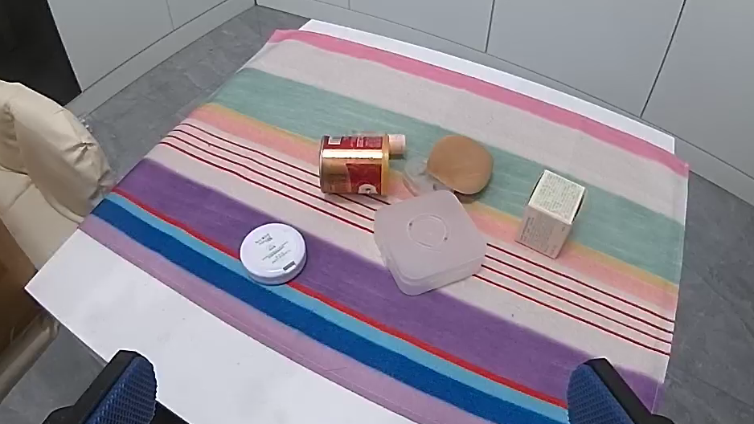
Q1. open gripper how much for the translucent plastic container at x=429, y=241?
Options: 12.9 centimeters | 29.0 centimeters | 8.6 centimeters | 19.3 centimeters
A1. 8.6 centimeters

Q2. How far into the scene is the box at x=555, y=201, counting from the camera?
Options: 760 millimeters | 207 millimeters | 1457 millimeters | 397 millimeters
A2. 397 millimeters

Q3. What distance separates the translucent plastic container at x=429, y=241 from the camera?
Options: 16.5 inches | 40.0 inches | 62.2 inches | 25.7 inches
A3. 16.5 inches

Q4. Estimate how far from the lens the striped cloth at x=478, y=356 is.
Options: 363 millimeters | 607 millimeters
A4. 363 millimeters

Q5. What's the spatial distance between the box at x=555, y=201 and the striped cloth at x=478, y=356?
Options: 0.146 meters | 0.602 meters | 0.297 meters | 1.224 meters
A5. 0.146 meters

